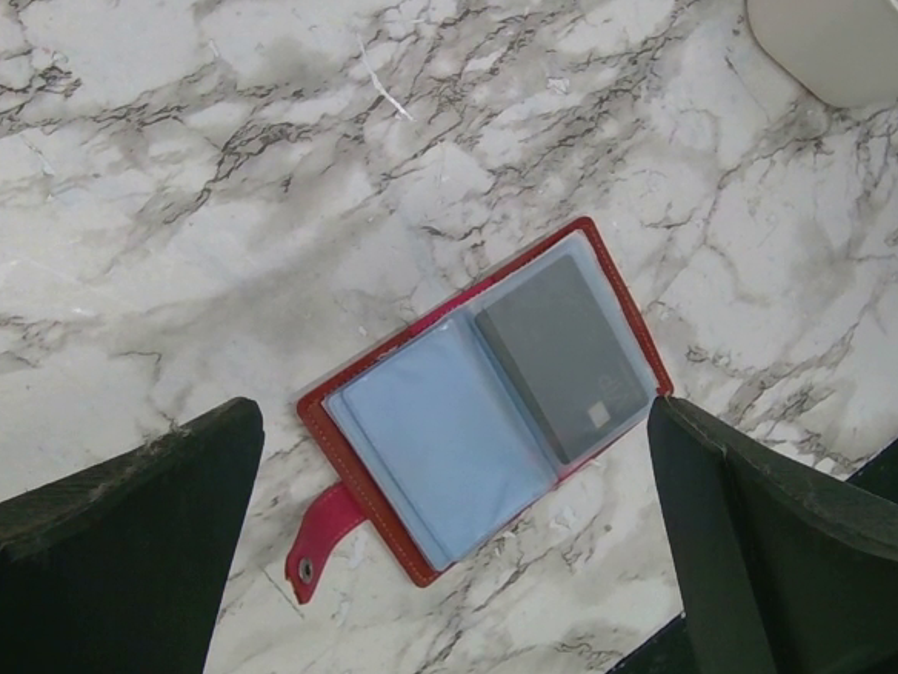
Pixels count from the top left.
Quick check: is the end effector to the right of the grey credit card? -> nope
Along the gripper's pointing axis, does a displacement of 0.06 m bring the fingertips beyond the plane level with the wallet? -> nope
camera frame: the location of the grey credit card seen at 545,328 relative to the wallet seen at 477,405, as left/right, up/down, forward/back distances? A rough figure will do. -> right: 0.03 m; up: 0.03 m; forward: 0.01 m
